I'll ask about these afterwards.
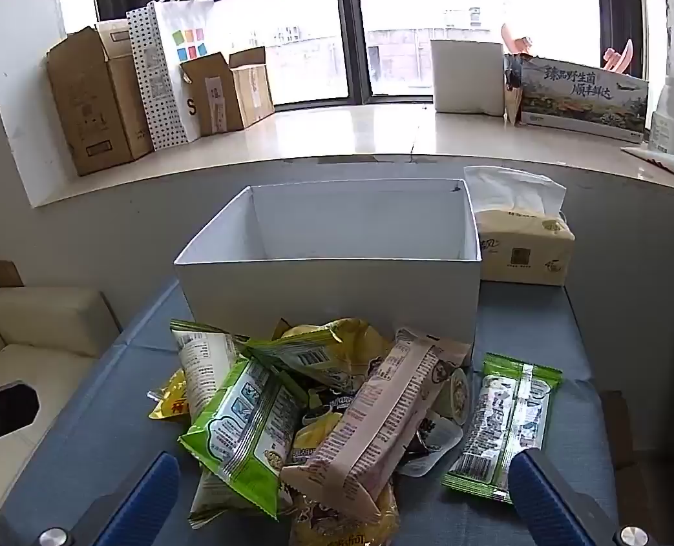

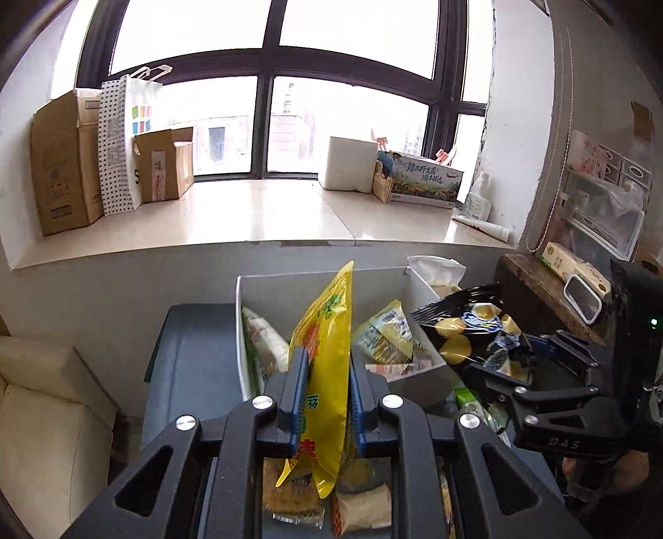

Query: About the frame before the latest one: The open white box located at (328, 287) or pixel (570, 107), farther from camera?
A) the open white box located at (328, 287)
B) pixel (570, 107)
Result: B
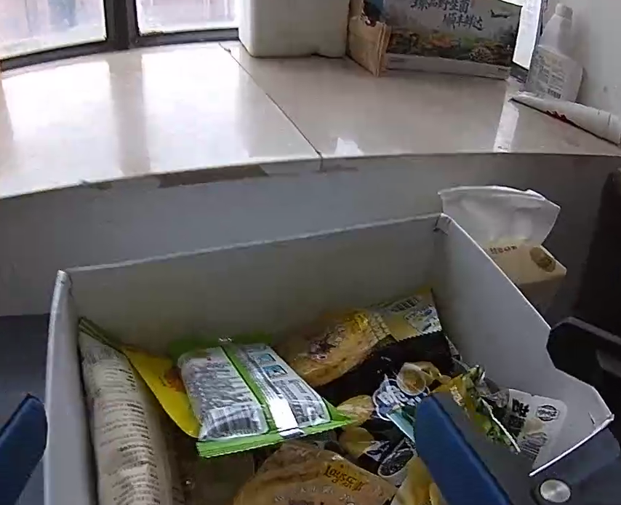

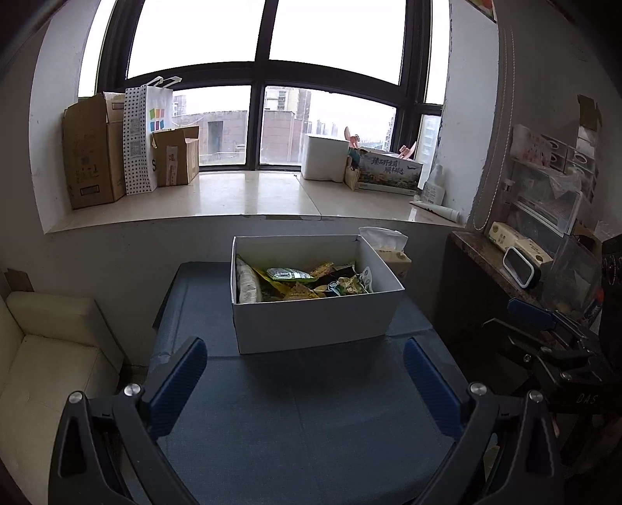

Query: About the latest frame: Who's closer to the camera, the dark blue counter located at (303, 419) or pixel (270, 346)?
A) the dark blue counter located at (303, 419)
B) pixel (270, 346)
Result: A
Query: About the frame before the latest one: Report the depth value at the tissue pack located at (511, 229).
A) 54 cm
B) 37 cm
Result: B
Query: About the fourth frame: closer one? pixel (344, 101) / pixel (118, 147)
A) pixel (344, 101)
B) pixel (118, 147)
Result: B
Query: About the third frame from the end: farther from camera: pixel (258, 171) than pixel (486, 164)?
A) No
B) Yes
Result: B
